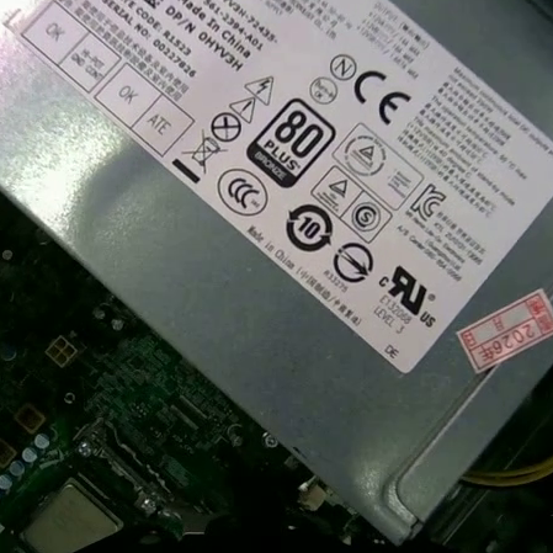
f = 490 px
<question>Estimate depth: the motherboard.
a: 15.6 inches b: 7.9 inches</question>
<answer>b</answer>
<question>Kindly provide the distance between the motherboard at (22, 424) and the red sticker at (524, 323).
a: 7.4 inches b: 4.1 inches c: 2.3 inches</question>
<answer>a</answer>
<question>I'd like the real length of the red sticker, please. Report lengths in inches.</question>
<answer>0.6 inches</answer>
